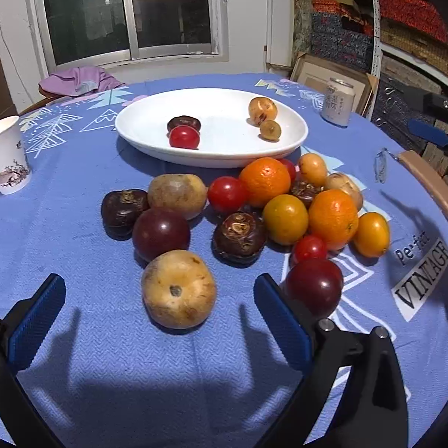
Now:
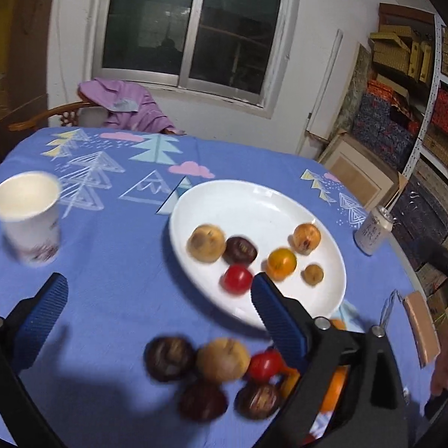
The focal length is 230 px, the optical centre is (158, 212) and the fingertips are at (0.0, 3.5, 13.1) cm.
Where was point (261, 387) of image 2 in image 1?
[231, 214]
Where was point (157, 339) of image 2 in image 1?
[110, 193]
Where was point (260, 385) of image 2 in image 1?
[231, 213]
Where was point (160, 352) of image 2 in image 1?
[112, 198]
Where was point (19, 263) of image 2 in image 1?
[0, 195]
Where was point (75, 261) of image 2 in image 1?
[44, 176]
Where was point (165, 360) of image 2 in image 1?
[118, 203]
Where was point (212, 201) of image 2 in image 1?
[156, 104]
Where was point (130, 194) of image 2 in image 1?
[88, 128]
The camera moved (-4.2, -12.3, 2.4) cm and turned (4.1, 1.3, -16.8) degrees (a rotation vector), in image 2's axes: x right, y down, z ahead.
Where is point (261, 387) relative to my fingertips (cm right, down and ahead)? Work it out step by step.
Match in image 1: (231, 214)
Lens distortion: too large to triangulate
Depth ≈ 14.0 cm
Right of the camera ≈ 8.8 cm
Down from the camera ≈ 15.0 cm
From the fingertips = (right, down, depth) - fingertips = (8.8, 15.0, 14.0) - (0.0, 3.5, 13.1) = (8.8, 11.5, 0.9) cm
Would closing now pinch that exact spot? no
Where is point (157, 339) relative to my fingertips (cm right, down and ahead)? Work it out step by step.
Match in image 1: (110, 193)
Lens distortion: too large to triangulate
Depth ≈ 17.3 cm
Right of the camera ≈ -0.1 cm
Down from the camera ≈ 10.7 cm
From the fingertips = (right, down, depth) - fingertips = (-0.1, 10.7, 17.3) - (0.0, 3.5, 13.1) = (-0.1, 7.2, 4.2) cm
Would closing now pinch that exact spot? no
